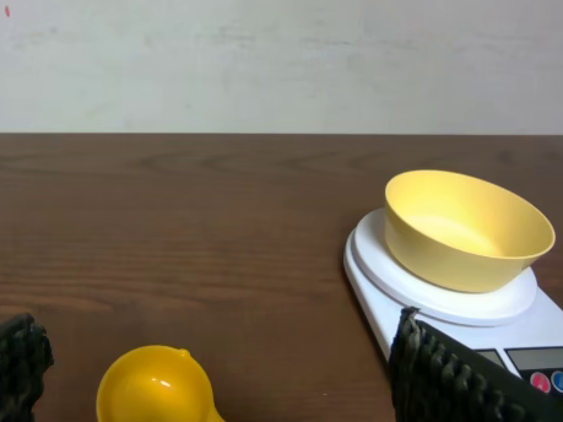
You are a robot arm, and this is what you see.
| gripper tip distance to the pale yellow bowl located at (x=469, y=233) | 32.4 centimetres |
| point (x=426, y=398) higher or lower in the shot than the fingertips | lower |
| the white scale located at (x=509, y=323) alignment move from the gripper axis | 20.7 centimetres to the right / 13.2 centimetres down |
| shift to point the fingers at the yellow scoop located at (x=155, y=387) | 4.1 centimetres to the left / 13.6 centimetres down |
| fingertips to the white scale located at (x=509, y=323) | 28.6 centimetres |
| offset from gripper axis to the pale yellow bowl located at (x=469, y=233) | 21.2 centimetres to the right / 10.2 centimetres down |
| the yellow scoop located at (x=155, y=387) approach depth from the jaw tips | 9.7 centimetres |
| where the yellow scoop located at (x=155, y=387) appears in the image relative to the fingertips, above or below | below |
